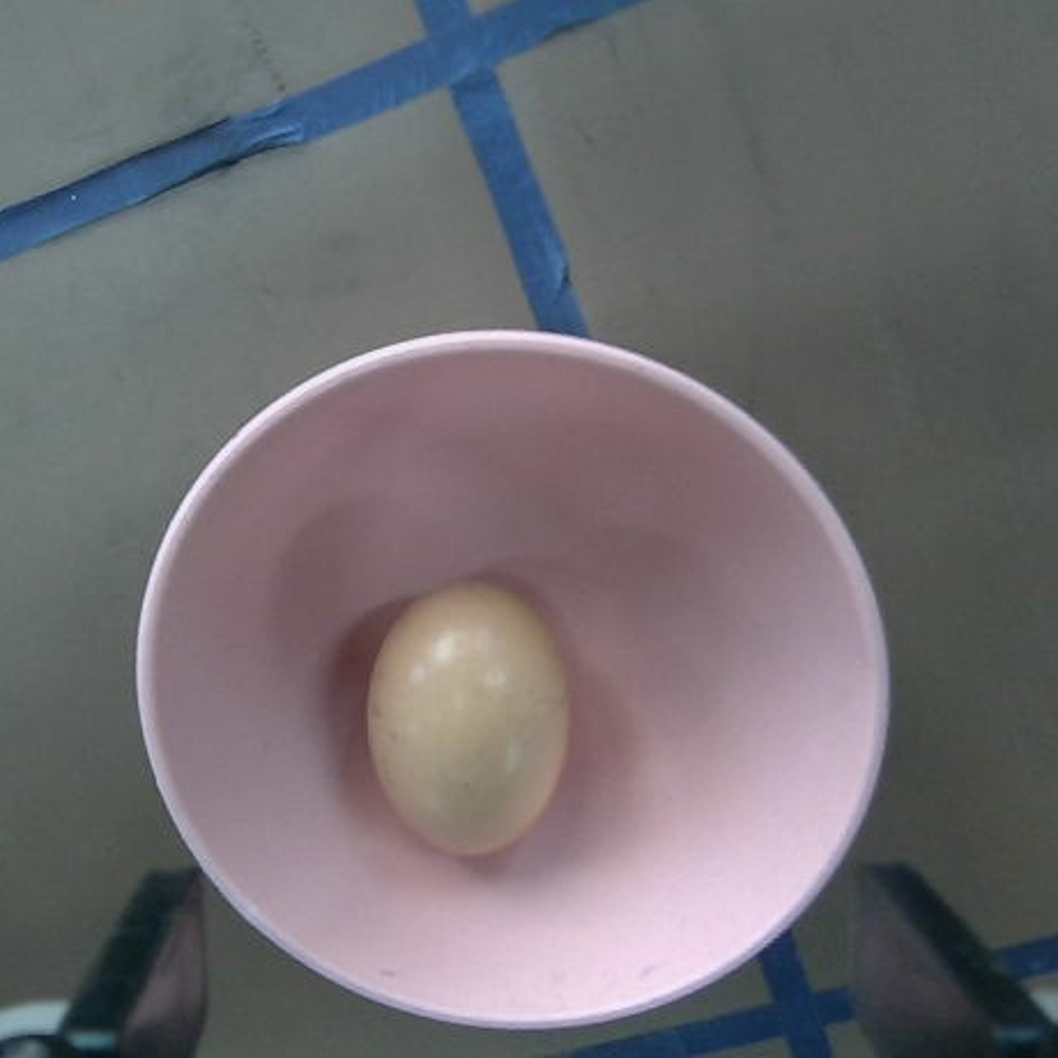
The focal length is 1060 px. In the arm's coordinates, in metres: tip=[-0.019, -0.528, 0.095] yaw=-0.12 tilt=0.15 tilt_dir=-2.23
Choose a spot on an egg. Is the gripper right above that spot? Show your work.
Egg: pixel (470, 695)
Going straight down, the gripper lands at: (521, 733)
Offset right in the picture: about -0.011 m
Offset up in the picture: about 0.007 m
Picture right, in the arm's axes = (cos(yaw), sin(yaw)) = (cos(-0.12), sin(-0.12)) = (0.993, -0.120)
Picture up, in the arm's axes = (-sin(yaw), cos(yaw)) = (0.120, 0.993)
Move = offset right * picture right + offset up * picture up = -0.011 * (0.993, -0.120) + 0.007 * (0.120, 0.993) = (-0.010, 0.008) m
Target = tip + move = (-0.019, -0.528) + (-0.010, 0.008) = (-0.029, -0.520) m
Length of the move = sqrt((-0.010)^2 + 0.008^2) = 0.013 m
Lined up (within 0.02 m)? 0.013 < 0.02, so yes
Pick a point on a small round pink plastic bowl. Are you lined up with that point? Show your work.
Small round pink plastic bowl: pixel (562, 470)
Going straight down, the gripper lands at: (521, 733)
Offset right in the picture: about 0.008 m
Offset up in the picture: about 0.048 m
Picture right, in the arm's axes = (cos(yaw), sin(yaw)) = (cos(-0.12), sin(-0.12)) = (0.993, -0.120)
Picture up, in the arm's axes = (-sin(yaw), cos(yaw)) = (0.120, 0.993)
Move = offset right * picture right + offset up * picture up = 0.008 * (0.993, -0.120) + 0.048 * (0.120, 0.993) = (0.014, 0.047) m
Target = tip + move = (-0.019, -0.528) + (0.014, 0.047) = (-0.005, -0.481) m
Length of the move = sqrt(0.014^2 + 0.047^2) = 0.049 m
Lined up (within 0.02 m)? 0.049 >= 0.02, so no
